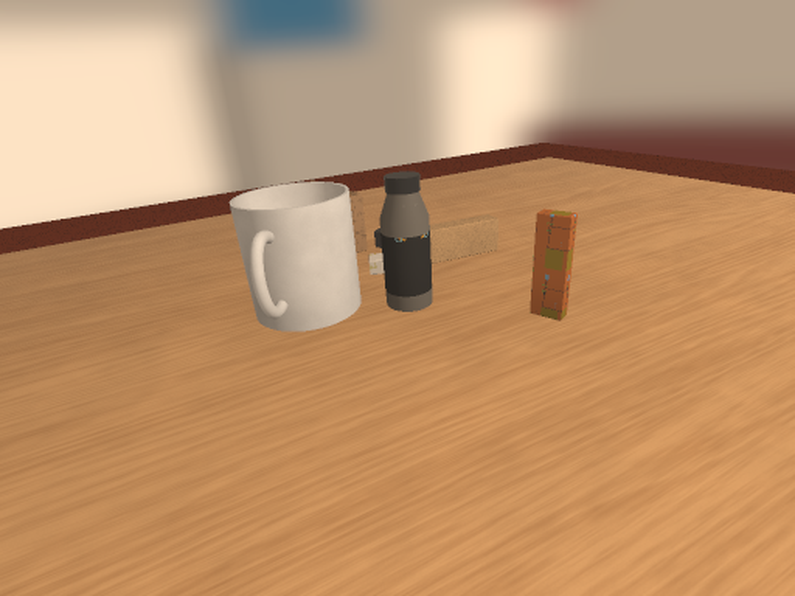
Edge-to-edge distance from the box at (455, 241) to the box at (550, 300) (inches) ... 5 in
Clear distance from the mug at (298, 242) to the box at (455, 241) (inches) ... 4 in
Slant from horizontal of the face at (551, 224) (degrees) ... 89 deg
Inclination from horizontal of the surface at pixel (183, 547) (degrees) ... 0 deg
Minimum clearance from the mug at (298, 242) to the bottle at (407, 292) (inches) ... 1 in
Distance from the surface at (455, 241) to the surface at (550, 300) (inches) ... 6 in
